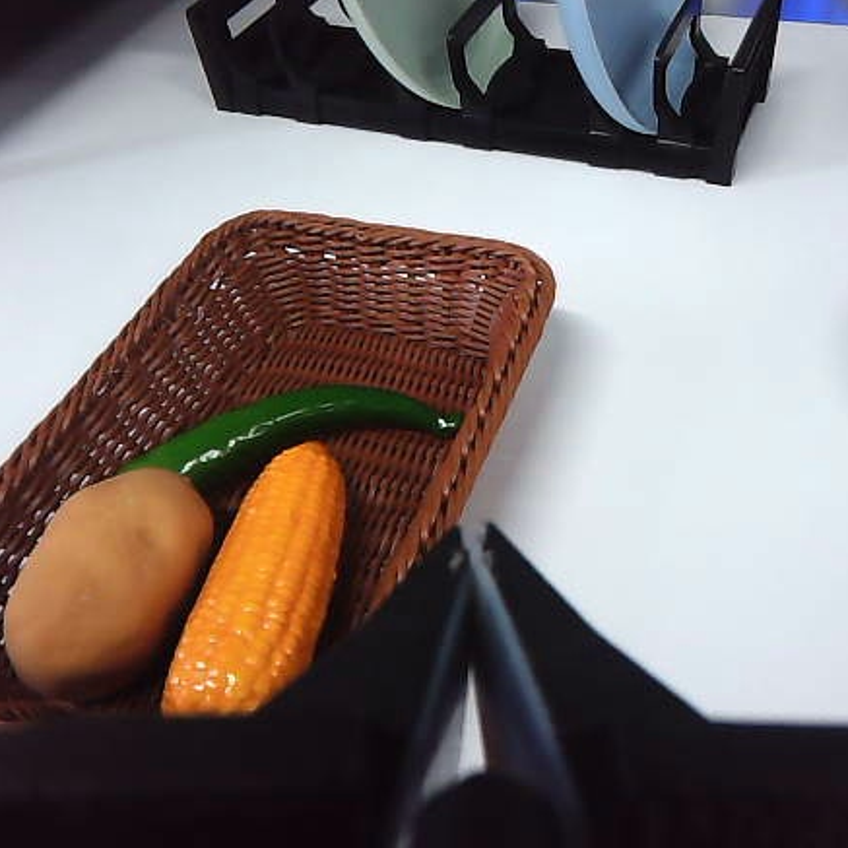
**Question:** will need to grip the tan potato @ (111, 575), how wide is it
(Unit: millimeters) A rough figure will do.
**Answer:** 58 mm

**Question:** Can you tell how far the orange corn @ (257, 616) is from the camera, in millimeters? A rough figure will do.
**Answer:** 316 mm

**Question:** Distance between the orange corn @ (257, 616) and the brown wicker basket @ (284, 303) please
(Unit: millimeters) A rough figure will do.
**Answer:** 222 mm

